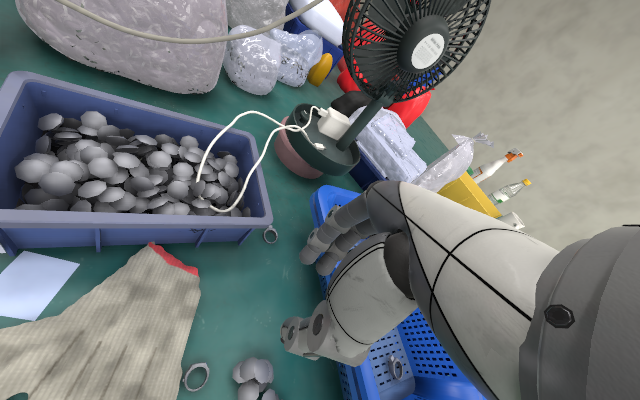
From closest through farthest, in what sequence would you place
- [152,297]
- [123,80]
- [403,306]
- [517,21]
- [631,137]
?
[403,306] → [152,297] → [123,80] → [631,137] → [517,21]

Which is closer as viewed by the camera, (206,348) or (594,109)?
(206,348)

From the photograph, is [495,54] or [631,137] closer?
[631,137]

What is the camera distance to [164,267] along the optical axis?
0.771 ft

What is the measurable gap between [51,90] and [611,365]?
1.175 feet

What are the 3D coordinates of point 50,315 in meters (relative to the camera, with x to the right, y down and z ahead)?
(-0.209, 0.090, 0.179)

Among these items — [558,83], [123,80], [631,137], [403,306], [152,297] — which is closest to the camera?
[403,306]

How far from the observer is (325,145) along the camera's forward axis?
448 mm

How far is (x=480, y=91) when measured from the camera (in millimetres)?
2218

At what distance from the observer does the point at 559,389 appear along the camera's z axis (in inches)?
1.44

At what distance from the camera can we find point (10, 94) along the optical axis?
184 mm

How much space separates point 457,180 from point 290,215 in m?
0.572

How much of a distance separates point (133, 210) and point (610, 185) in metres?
2.828

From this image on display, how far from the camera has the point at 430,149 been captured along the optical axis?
1228 mm

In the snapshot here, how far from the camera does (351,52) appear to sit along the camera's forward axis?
32.4cm

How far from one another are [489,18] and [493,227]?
9.982 ft

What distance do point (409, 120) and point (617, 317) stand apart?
1032mm

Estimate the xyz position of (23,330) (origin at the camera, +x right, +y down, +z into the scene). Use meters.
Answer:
(-0.211, 0.093, 0.164)

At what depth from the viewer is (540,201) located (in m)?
2.018

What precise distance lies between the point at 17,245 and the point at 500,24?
309.8cm

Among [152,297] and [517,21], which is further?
[517,21]

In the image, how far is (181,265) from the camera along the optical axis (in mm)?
245

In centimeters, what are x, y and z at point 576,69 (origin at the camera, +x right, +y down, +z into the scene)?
(199.9, -101.7, 179.6)
